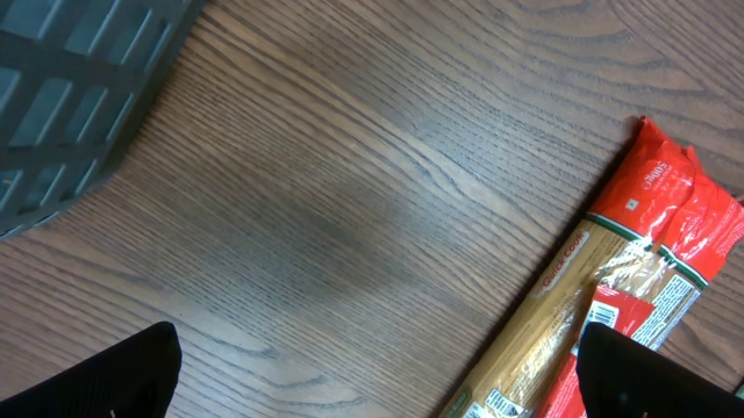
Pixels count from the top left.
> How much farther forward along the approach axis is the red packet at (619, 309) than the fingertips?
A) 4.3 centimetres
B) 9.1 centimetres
B) 9.1 centimetres
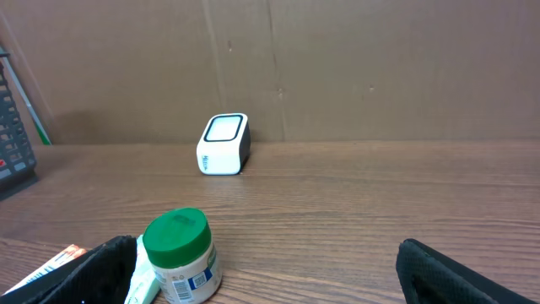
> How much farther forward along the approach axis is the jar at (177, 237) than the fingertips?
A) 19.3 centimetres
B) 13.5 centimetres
B) 13.5 centimetres
